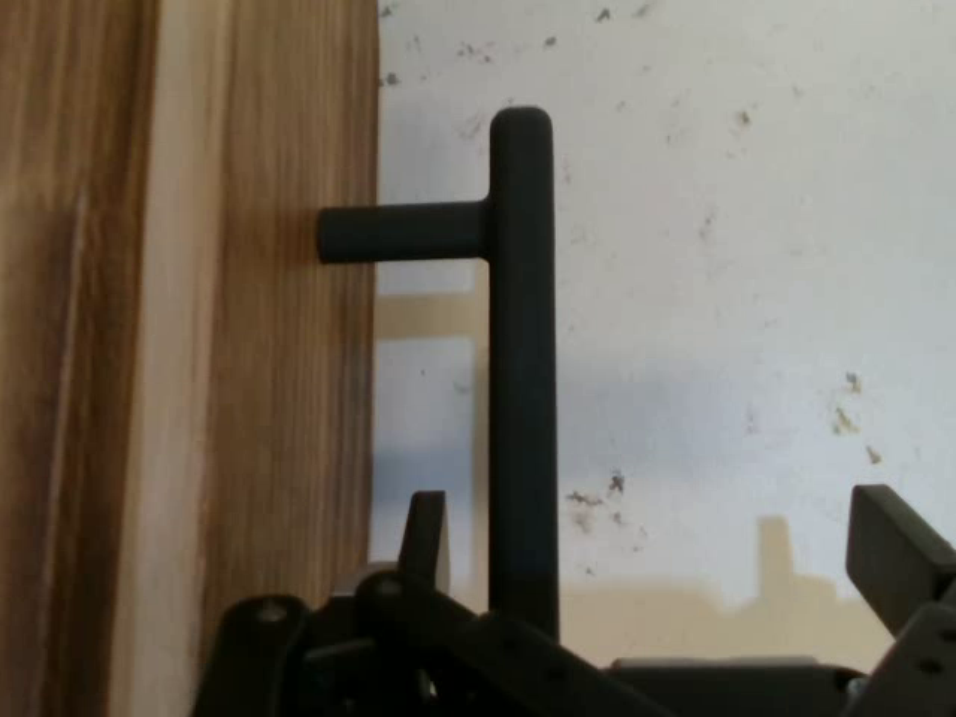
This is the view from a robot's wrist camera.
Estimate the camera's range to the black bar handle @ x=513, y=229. About 199 mm
